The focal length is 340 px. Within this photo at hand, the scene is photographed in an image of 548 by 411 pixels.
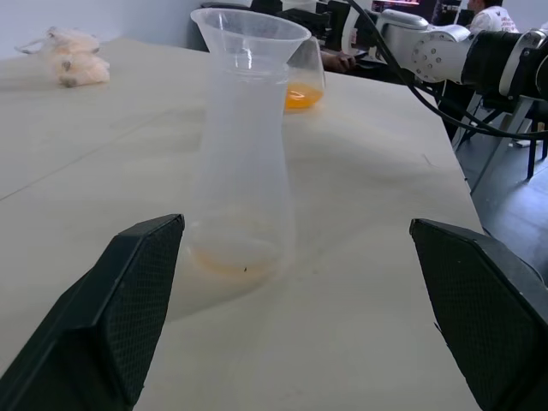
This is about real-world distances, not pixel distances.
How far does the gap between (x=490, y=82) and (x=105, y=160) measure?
392 millimetres

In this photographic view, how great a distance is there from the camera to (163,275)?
8.3 cm

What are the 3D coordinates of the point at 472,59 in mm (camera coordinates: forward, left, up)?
(330, -197, 148)

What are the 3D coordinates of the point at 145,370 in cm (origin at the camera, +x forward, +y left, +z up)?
(7.2, 2.7, -3.5)

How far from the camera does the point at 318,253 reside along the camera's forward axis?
257 mm

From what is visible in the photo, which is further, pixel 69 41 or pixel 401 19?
pixel 69 41

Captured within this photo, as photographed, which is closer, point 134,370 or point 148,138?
point 134,370

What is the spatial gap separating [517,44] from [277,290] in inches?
12.55

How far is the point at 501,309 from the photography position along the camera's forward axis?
6.3cm

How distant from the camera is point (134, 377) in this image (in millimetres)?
67

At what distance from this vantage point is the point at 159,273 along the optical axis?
0.263ft

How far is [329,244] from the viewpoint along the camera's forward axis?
0.876 ft

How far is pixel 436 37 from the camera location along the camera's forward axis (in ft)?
1.12

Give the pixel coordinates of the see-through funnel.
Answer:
[249, 38]

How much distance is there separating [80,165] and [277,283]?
23.7 cm

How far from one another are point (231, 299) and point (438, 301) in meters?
0.15

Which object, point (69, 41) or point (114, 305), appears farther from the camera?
point (69, 41)

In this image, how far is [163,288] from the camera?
83mm
